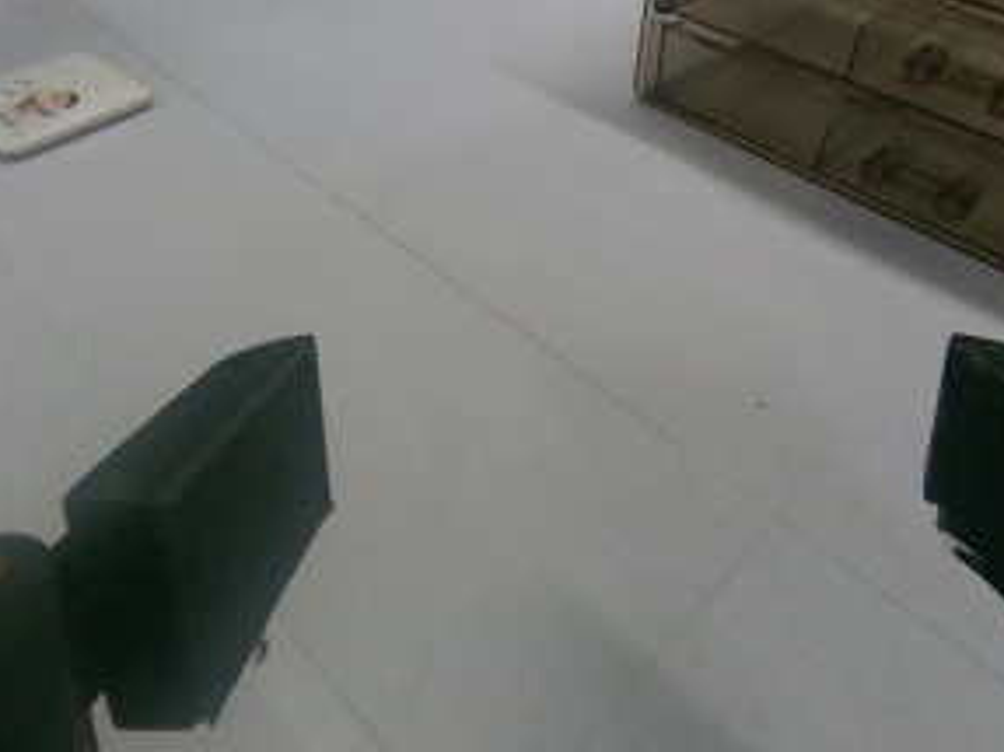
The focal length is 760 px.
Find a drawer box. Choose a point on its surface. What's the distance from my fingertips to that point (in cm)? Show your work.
Where the fingertips would meet: pixel (618, 375), depth ≈ 11.2 cm
Drawer box: pixel (970, 187), depth ≈ 23.1 cm
Forward = object depth − fingertip depth = 23.1 − 11.2 = 11.9 cm
Right of the fingertips ≈ 11.7 cm
Down from the fingertips ≈ -5.0 cm
Straight-line distance = √(forward² + right² + down²) = √(11.9² + 11.7² + (-5.0)²) = 17.4 cm
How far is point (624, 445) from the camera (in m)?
0.186
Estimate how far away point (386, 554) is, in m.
0.164
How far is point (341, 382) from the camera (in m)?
0.198
